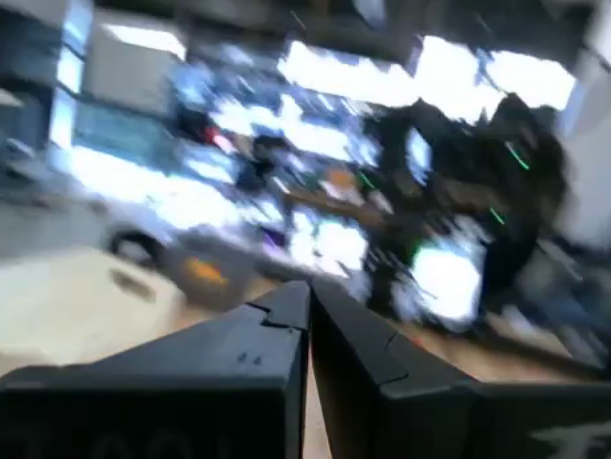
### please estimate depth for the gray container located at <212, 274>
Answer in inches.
23.4 inches

